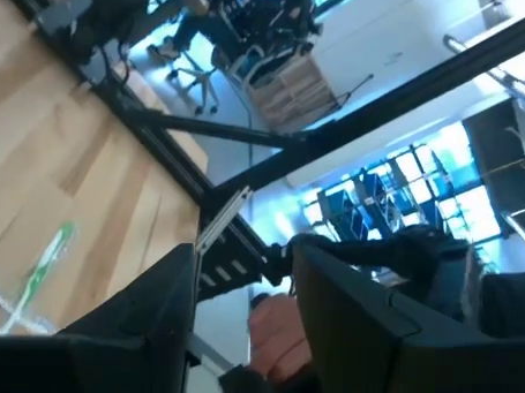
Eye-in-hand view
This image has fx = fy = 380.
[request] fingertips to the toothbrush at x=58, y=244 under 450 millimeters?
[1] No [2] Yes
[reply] [2]
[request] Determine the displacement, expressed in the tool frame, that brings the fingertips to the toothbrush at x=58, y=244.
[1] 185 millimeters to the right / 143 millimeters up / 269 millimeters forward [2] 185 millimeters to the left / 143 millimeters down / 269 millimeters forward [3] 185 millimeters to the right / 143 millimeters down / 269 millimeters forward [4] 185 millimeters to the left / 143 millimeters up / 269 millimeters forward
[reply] [2]
